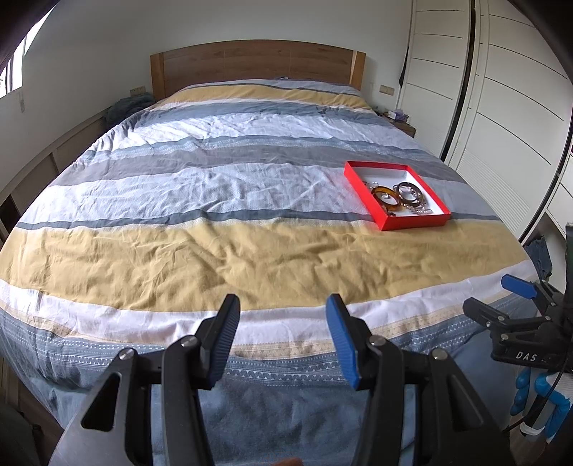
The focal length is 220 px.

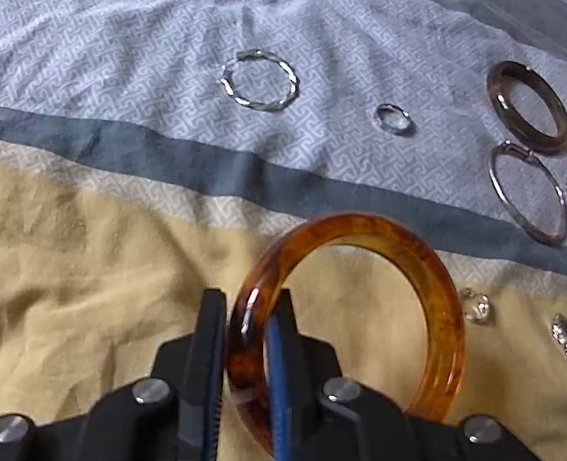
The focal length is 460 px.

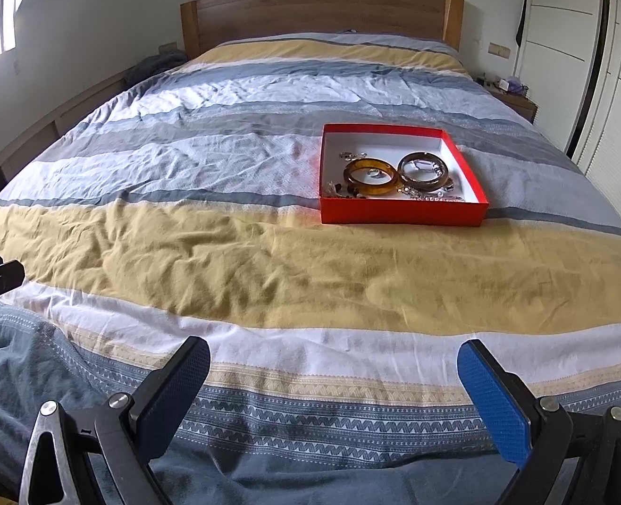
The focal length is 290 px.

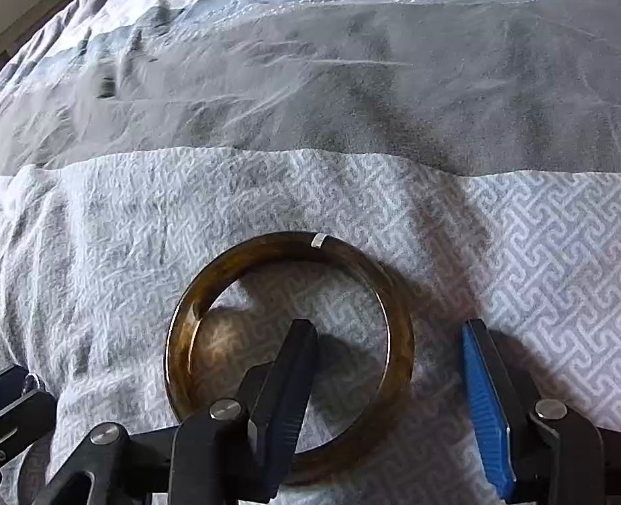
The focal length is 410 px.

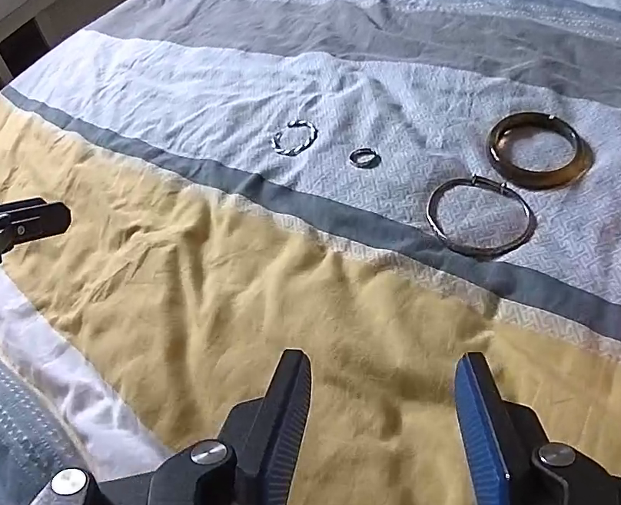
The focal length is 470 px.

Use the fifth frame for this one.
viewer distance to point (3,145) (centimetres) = 58.8
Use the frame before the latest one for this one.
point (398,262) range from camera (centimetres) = 11.5
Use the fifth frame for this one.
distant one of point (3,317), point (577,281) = point (3,317)
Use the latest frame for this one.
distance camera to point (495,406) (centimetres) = 8.8
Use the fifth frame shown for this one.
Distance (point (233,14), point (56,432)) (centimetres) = 61.4
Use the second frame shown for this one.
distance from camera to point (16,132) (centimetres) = 18.0
